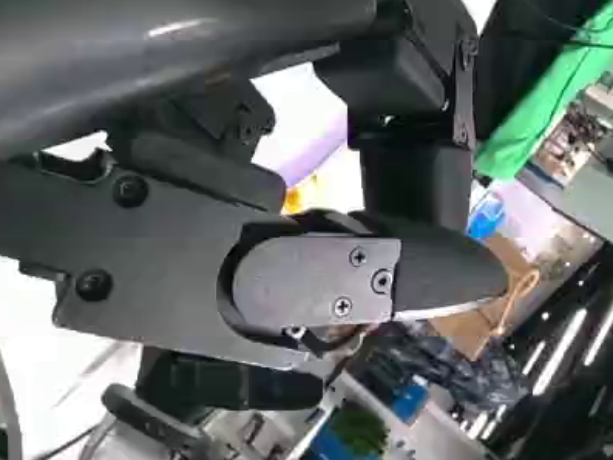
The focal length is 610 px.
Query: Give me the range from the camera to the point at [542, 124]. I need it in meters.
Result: ~0.96 m.
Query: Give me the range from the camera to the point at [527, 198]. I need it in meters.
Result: ~4.84 m.
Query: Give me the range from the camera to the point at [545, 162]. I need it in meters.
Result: ~4.93 m.
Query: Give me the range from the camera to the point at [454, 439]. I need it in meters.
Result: ~4.99 m.
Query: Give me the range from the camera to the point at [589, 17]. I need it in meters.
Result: ~0.80 m.
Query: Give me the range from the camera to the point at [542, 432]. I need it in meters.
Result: ~4.53 m.
